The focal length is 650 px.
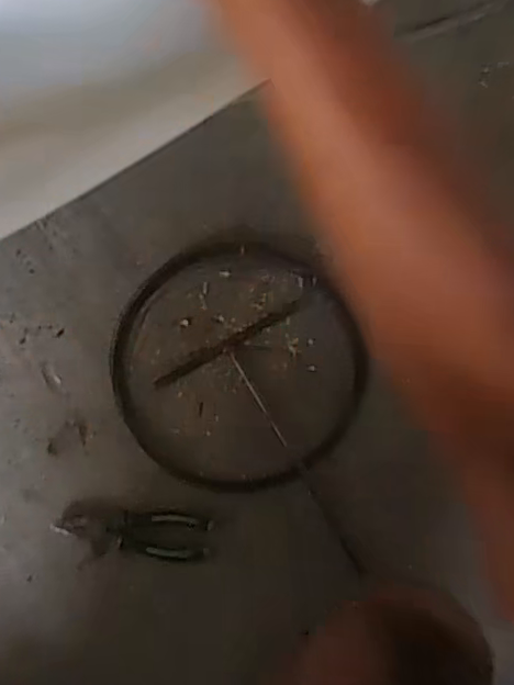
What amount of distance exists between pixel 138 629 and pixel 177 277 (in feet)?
1.324

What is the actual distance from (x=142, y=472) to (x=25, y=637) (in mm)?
218

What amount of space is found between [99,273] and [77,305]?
4.7cm

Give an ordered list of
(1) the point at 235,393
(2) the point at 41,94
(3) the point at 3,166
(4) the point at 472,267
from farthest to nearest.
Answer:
(1) the point at 235,393 → (3) the point at 3,166 → (2) the point at 41,94 → (4) the point at 472,267

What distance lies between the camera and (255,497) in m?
0.716

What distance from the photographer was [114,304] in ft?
2.547

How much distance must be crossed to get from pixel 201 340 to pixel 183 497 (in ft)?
0.607

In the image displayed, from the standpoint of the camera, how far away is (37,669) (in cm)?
66.6

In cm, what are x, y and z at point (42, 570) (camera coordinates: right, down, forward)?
(-23.9, 25.3, 69.7)

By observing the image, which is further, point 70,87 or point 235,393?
point 235,393

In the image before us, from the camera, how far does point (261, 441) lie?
2.416 ft

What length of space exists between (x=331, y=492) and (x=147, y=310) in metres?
0.301

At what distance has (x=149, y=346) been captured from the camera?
2.515 feet

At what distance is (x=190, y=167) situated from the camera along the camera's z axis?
2.604ft

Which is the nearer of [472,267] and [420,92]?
[472,267]

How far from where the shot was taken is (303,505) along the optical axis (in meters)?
0.712

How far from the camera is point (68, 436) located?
74.1cm

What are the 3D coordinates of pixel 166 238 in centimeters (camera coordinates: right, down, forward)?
(-10.9, -12.3, 79.3)

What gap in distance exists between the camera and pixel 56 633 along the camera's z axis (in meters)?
0.677

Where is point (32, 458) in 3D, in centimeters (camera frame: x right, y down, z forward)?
(-25.8, 13.3, 73.0)

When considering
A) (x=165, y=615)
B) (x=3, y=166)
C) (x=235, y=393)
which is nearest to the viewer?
(x=3, y=166)

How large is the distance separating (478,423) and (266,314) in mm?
515

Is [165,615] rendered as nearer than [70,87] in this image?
No
